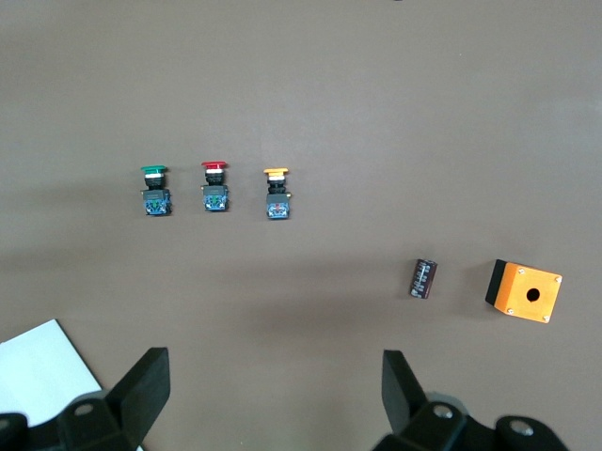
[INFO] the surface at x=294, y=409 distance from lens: 0.644 metres.
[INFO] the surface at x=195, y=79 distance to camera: 0.584 metres.
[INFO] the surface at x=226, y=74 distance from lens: 0.583 metres.
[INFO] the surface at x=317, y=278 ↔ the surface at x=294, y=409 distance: 0.241 metres.
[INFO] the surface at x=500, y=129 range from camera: 0.588 metres.
